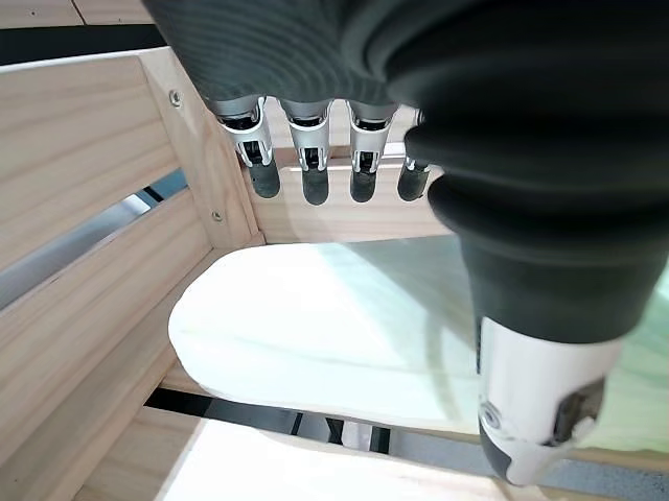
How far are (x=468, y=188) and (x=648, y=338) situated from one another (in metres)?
0.084

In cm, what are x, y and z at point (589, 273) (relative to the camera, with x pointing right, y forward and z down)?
(4.0, 5.3, 0.0)

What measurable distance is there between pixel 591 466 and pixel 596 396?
2.57 inches

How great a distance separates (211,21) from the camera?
63 millimetres

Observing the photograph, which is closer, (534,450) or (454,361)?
(534,450)

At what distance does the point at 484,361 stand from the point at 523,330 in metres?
0.015

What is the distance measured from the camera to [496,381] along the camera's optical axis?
0.074 meters

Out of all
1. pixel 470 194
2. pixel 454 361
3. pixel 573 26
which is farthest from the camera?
pixel 454 361

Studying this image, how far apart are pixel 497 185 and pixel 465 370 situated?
0.226 feet

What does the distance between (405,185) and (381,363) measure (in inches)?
3.91

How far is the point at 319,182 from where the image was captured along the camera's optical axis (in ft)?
0.574

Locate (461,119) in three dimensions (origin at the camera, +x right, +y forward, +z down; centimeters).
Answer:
(2.0, 5.5, -2.5)

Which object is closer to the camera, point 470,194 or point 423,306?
point 470,194

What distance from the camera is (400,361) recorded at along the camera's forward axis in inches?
4.27

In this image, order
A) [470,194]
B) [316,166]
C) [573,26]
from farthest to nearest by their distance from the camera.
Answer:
1. [316,166]
2. [470,194]
3. [573,26]

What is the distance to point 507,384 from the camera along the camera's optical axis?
0.072 metres

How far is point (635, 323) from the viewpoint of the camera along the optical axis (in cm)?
6.3

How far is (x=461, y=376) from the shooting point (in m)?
0.105

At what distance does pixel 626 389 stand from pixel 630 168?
0.294 ft

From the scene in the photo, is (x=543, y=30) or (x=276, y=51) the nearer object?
(x=543, y=30)

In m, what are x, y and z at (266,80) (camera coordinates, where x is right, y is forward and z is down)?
(-0.018, 0.077, -0.045)

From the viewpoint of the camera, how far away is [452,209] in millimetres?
64

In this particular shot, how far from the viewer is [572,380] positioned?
0.218ft
